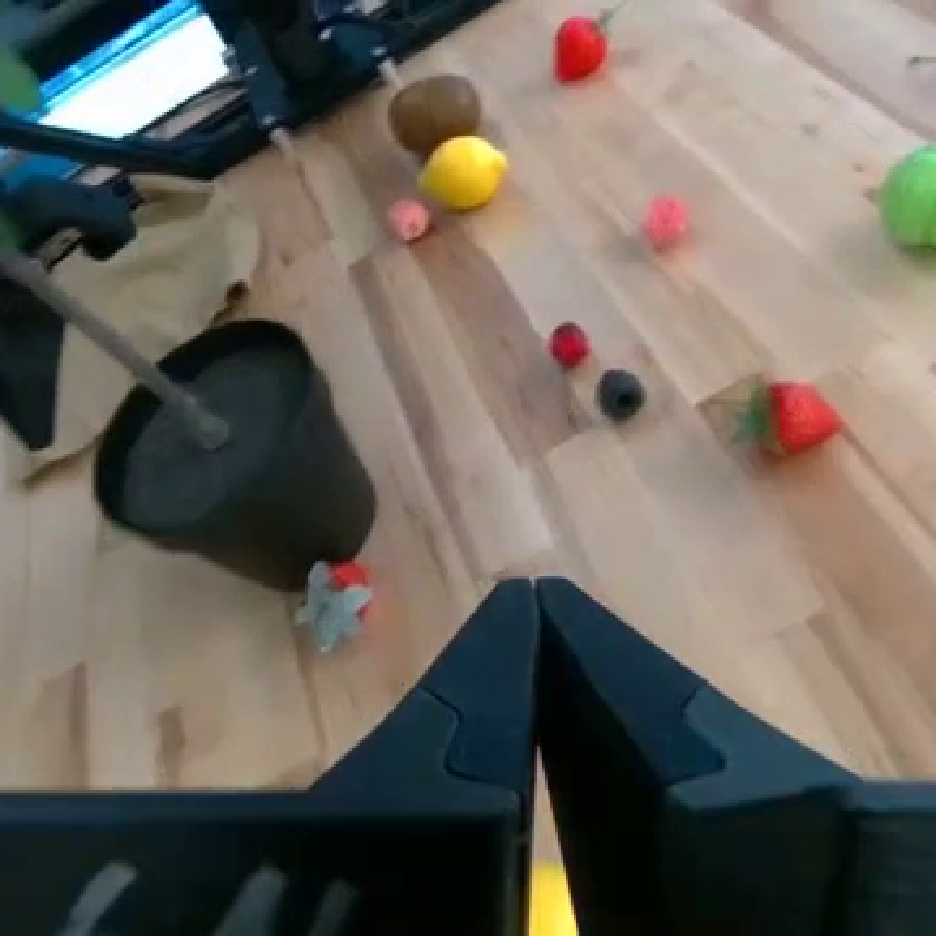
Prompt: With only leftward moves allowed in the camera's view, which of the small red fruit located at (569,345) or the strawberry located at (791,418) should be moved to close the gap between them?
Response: The strawberry

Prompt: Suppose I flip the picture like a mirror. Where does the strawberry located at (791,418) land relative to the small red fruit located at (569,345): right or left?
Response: Left

